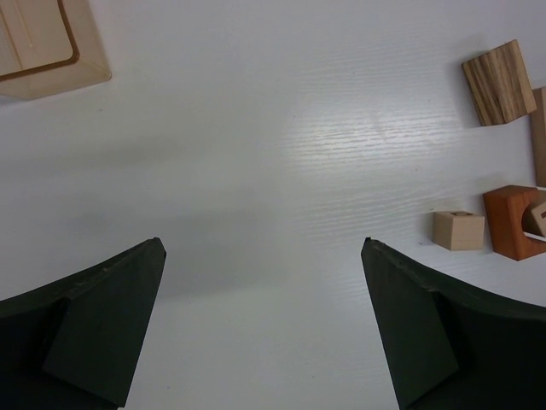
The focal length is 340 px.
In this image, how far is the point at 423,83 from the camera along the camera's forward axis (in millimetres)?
289

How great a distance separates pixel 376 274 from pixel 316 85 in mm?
199

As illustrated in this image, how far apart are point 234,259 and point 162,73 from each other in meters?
0.168

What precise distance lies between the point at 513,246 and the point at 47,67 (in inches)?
15.05

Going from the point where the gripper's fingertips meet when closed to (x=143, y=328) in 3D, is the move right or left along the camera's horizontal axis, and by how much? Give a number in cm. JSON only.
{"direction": "left", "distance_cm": 4.5}

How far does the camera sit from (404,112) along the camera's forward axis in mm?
292

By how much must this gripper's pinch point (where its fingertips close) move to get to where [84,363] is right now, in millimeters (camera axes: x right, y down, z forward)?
(-45, 24, -60)

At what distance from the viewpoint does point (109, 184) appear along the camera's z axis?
0.281 metres

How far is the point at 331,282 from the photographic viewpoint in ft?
1.015

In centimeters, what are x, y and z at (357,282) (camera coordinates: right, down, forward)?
(7.6, 7.2, 31.1)

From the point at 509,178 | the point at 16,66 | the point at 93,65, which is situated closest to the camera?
the point at 93,65

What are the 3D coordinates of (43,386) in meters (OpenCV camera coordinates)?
(-0.053, 0.041, 0.075)

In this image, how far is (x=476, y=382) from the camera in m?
0.068

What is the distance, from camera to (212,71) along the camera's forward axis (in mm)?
274

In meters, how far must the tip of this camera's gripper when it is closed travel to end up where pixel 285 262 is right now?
0.158

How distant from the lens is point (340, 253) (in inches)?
12.05

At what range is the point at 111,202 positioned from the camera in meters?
0.283

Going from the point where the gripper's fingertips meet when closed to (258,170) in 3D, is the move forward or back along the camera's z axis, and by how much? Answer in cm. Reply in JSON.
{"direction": "forward", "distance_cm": 14.0}

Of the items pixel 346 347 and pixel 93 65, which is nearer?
pixel 93 65

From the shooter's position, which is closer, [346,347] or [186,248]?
[186,248]

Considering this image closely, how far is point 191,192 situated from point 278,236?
85 mm

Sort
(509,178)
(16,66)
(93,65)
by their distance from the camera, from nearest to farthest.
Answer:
(93,65) → (16,66) → (509,178)

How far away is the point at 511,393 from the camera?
0.061 m

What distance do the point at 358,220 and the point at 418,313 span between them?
0.701 feet

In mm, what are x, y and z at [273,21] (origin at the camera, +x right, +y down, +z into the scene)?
(-2, -150, 272)

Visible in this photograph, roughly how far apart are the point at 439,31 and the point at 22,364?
34.2cm

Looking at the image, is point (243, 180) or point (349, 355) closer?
point (243, 180)
